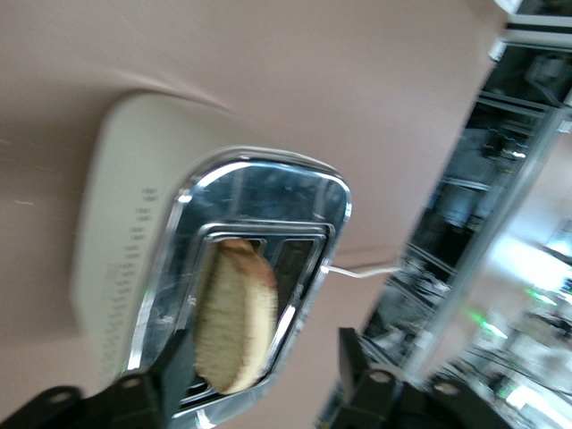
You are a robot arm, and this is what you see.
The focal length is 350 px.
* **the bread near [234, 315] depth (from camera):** 21.7 cm
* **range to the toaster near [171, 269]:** 19.5 cm
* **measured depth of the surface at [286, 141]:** 43.4 cm
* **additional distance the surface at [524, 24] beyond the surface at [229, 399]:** 30.7 cm
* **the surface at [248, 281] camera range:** 20.8 cm
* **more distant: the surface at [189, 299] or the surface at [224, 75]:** the surface at [224, 75]
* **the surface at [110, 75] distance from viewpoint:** 28.9 cm
